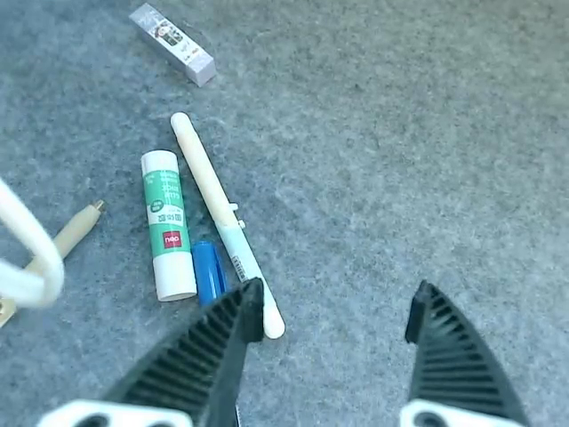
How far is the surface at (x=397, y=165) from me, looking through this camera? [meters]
0.253 meters
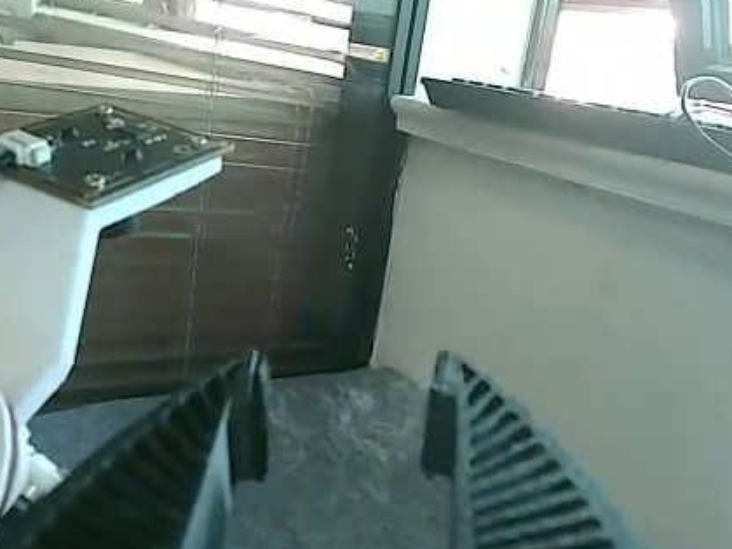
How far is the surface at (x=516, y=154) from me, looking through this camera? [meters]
0.594 meters
